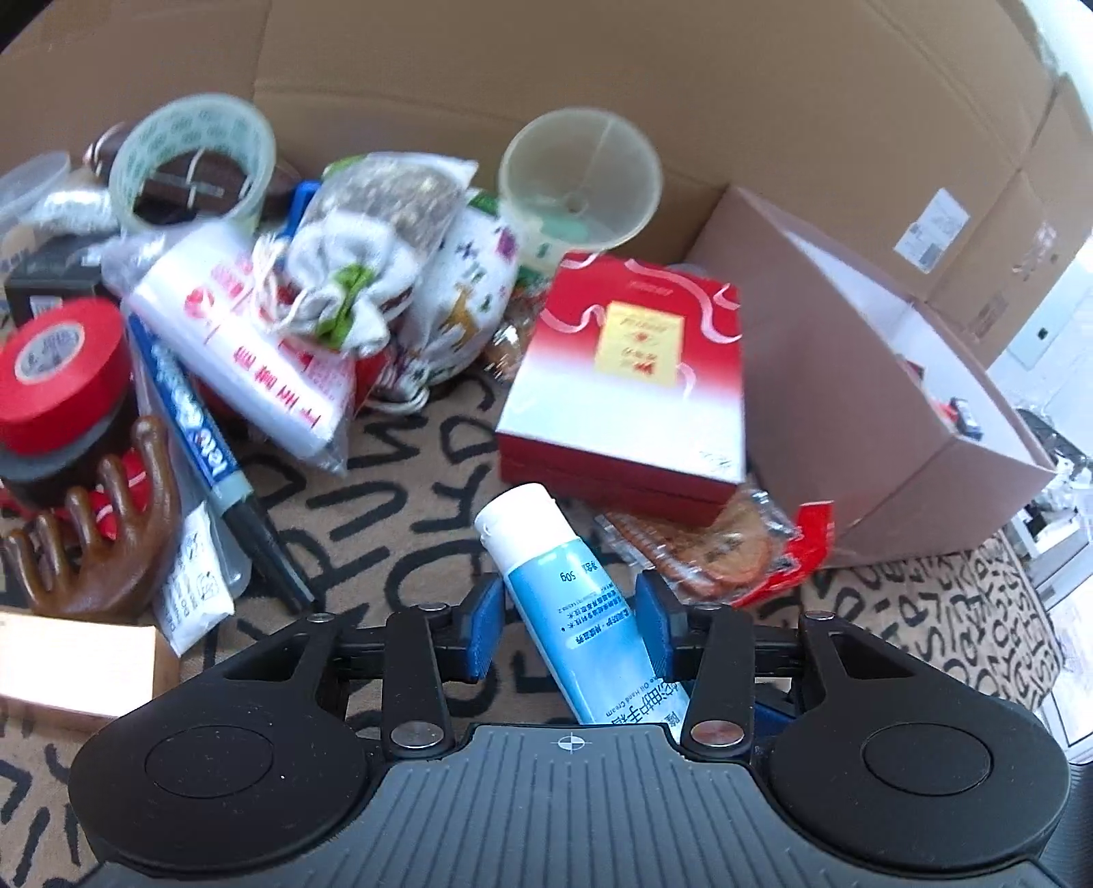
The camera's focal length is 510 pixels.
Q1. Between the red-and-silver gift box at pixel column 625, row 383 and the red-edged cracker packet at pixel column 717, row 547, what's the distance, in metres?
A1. From the red-and-silver gift box at pixel column 625, row 383 to the red-edged cracker packet at pixel column 717, row 547 it is 0.087m.

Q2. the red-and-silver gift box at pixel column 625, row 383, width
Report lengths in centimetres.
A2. The red-and-silver gift box at pixel column 625, row 383 has a width of 10.3cm.

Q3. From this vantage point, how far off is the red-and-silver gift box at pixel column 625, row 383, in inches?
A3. The z-distance from the camera to the red-and-silver gift box at pixel column 625, row 383 is 8.8in.

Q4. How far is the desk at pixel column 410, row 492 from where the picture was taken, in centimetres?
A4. The desk at pixel column 410, row 492 lies at roughly 21.0cm from the camera.

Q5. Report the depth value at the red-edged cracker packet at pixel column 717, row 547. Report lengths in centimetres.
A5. The red-edged cracker packet at pixel column 717, row 547 is at a depth of 23.0cm.

